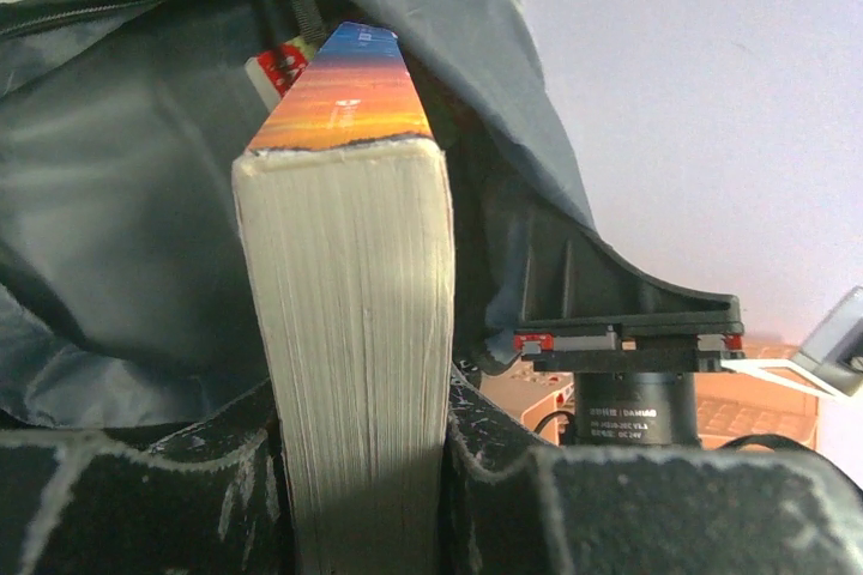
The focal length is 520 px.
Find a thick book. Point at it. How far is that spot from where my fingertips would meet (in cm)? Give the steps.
Where the fingertips would meet: pixel (377, 351), depth ≈ 14.9 cm
Thick book: pixel (354, 300), depth ≈ 6.7 cm
Forward = object depth − fingertip depth = 6.7 − 14.9 = -8.2 cm
Right of the fingertips ≈ 0.0 cm
Down from the fingertips ≈ -1.6 cm
Total distance = √(forward² + right² + down²) = √((-8.2)² + 0.0² + (-1.6)²) = 8.4 cm
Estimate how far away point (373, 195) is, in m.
0.062
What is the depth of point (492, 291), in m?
0.304
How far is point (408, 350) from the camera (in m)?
0.071
